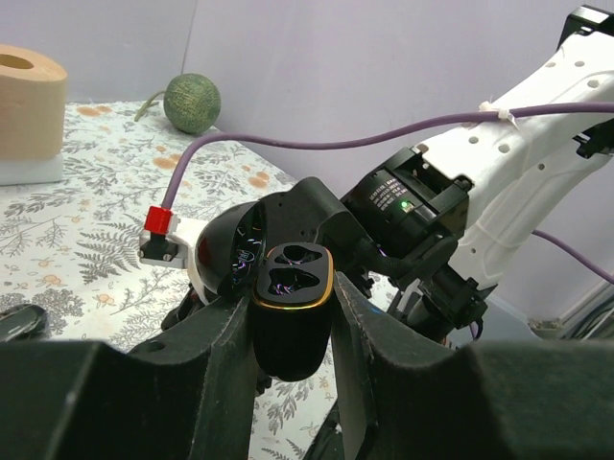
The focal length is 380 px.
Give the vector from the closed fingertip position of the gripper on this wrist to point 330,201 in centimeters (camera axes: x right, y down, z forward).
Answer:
(1.9, -3.6, 6.8)

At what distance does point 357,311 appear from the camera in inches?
3.94

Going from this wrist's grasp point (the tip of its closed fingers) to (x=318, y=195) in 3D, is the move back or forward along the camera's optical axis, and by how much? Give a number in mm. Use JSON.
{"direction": "forward", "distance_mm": 69}

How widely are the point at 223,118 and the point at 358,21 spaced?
0.398m

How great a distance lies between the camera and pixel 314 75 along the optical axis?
0.799m

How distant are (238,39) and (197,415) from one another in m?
0.930

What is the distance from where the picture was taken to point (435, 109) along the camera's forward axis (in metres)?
0.711

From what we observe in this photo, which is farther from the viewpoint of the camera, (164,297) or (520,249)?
(520,249)

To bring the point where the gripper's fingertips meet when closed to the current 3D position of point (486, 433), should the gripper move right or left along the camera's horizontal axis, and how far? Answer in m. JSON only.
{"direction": "right", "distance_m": 0.020}

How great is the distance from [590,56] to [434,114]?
1.446 ft

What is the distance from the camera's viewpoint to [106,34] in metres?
0.740

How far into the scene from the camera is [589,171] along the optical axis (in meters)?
0.367

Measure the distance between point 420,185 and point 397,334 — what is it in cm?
20.7

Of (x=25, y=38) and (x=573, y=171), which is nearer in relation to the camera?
(x=573, y=171)

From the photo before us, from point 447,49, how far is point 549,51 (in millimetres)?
158

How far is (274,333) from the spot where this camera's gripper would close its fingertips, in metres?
0.041

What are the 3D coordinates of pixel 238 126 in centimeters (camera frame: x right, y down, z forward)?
(-15.1, -26.4, 93.2)

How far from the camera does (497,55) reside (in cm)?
63.5

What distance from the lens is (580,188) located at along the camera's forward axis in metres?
0.648

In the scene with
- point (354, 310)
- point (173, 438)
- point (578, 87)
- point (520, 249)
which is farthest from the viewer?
point (520, 249)

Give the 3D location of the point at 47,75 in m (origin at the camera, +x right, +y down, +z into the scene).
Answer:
(-0.302, -0.190, 0.445)

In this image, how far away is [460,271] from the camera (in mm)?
470

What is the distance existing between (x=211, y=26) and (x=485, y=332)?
879 millimetres

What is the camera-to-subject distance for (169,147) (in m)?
0.744

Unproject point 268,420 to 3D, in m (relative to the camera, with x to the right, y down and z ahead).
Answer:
(-0.031, 0.188, 0.376)

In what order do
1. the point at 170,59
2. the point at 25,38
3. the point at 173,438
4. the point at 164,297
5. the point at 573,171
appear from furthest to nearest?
the point at 170,59 → the point at 25,38 → the point at 164,297 → the point at 573,171 → the point at 173,438

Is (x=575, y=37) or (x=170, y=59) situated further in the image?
(x=170, y=59)
